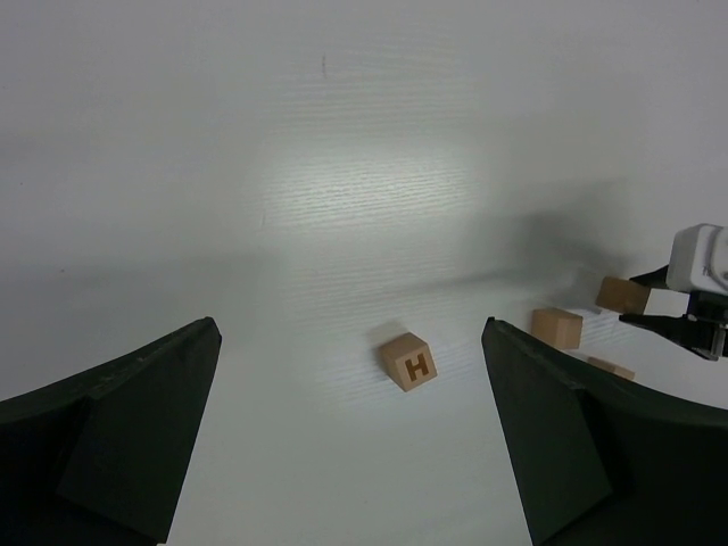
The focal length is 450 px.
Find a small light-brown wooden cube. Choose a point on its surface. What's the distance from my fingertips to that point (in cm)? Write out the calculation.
Where the fingertips would meet: at (348, 329), depth: about 14.9 cm
Small light-brown wooden cube: at (407, 361), depth: about 33.2 cm
Forward = object depth - fingertip depth = 33.2 - 14.9 = 18.3 cm
Right of the fingertips: about 3.6 cm
Down from the fingertips: about 4.7 cm
Straight-line distance = sqrt(forward^2 + right^2 + down^2) = sqrt(18.3^2 + 3.6^2 + 4.7^2) = 19.2 cm
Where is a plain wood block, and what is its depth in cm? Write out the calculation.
Pixel: (557, 327)
Edge pixels: (532, 324), (580, 332)
Size in pixels = sqrt((580 - 532)^2 + (332 - 324)^2) = 49 px
Actual size: about 4.1 cm
Distance = focal length * actual size / size in pixels = 450 * 4.1 / 49 = 37.7 cm
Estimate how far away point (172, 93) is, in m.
0.273
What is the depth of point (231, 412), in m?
0.319
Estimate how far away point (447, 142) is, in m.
0.345
